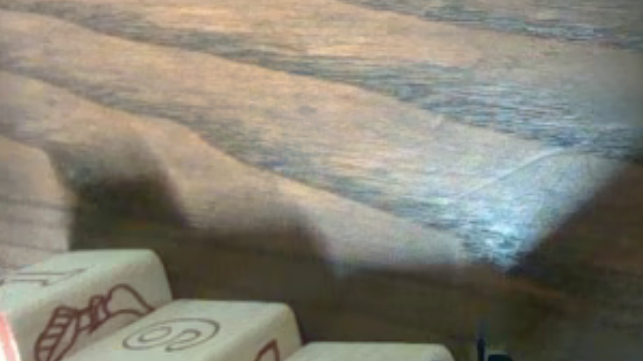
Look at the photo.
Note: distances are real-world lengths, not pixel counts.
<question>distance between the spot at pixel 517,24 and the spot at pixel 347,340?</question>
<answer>6.0 cm</answer>
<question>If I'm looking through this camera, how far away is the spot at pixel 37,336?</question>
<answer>12.2 cm</answer>
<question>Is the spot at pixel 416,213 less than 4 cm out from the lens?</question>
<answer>no</answer>
